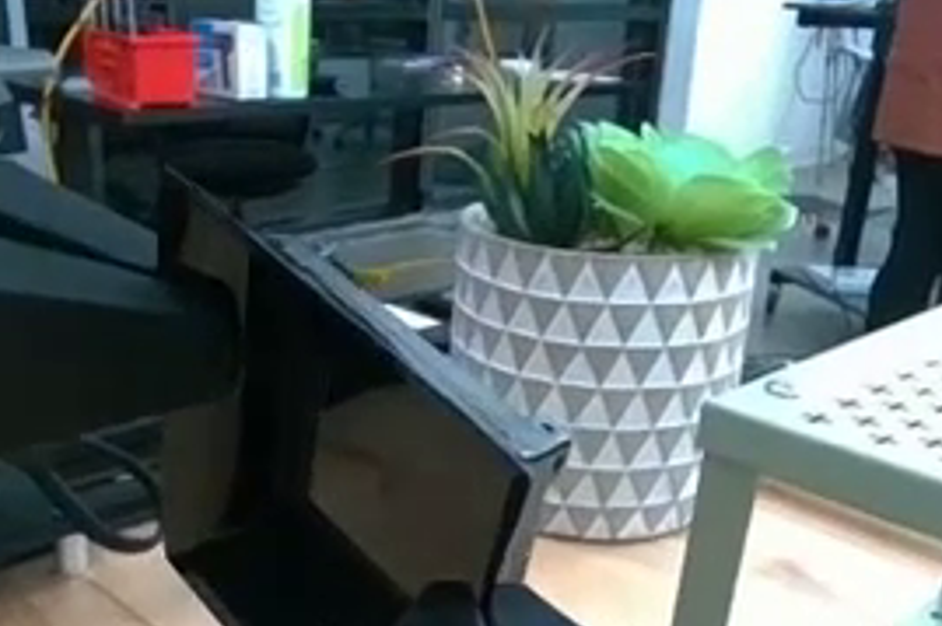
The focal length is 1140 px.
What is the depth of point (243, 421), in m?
0.139
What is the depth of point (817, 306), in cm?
345.1
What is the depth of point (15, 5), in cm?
291.5
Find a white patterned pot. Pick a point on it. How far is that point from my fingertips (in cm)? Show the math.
Where the fingertips would meet: pixel (486, 623), depth ≈ 10.9 cm
White patterned pot: pixel (597, 330), depth ≈ 45.0 cm
Forward = object depth - fingertip depth = 45.0 - 10.9 = 34.1 cm
Right of the fingertips ≈ 7.7 cm
Down from the fingertips ≈ -5.8 cm
Total distance = sqrt(forward^2 + right^2 + down^2) = sqrt(34.1^2 + 7.7^2 + (-5.8)^2) = 35.4 cm
